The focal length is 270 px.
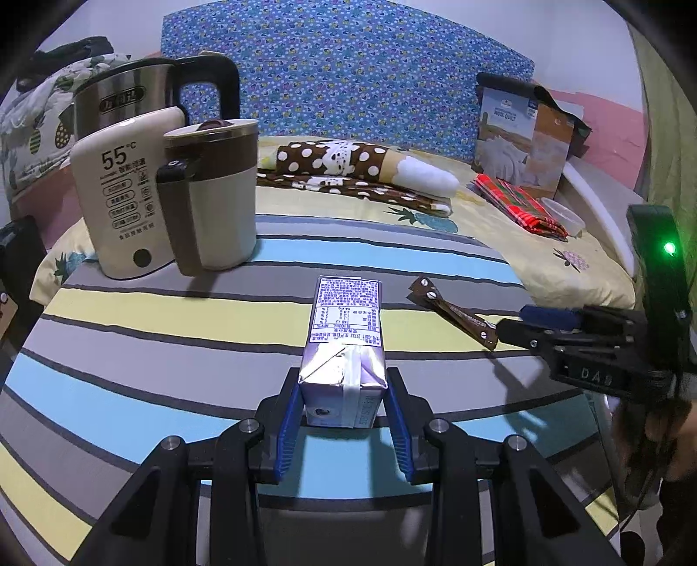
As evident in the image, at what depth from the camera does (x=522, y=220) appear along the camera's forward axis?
2.124 feet

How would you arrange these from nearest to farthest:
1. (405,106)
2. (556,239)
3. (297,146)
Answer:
(297,146) → (556,239) → (405,106)

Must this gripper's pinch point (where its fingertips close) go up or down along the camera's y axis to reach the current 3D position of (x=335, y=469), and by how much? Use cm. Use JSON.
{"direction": "down", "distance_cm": 5.5}

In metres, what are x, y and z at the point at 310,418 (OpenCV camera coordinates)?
(-0.018, 0.057, 0.127)

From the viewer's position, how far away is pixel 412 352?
0.19 meters

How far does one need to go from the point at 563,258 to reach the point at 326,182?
68.8cm

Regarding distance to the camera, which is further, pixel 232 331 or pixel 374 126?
pixel 374 126

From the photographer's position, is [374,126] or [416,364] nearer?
[416,364]

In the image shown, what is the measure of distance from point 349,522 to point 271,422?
8.1 cm

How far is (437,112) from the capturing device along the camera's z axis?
1023 mm

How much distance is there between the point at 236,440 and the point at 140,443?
111mm

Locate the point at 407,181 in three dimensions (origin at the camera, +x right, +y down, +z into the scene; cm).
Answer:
(14.6, -29.1, 57.4)

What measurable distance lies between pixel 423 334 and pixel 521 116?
1.18m

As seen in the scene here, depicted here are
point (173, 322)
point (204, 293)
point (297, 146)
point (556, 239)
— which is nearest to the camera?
point (173, 322)

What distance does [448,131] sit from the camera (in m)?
1.09

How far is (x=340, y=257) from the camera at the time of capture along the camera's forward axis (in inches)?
10.72

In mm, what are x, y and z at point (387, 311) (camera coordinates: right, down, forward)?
(35, 5, 223)

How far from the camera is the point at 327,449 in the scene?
13.5 cm

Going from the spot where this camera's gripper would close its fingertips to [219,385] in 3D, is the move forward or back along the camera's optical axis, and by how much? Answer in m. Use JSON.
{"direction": "forward", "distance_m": 0.023}

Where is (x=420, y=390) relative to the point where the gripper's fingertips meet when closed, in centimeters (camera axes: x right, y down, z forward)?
(5.1, 2.3, 4.0)

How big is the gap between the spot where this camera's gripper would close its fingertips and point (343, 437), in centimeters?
4.3

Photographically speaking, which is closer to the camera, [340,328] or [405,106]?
[340,328]

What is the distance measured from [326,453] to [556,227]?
37.16 inches

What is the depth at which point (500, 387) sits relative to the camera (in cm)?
17.6

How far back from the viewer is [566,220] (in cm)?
75.9

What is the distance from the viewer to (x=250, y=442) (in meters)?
0.07

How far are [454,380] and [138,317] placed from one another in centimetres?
26.1
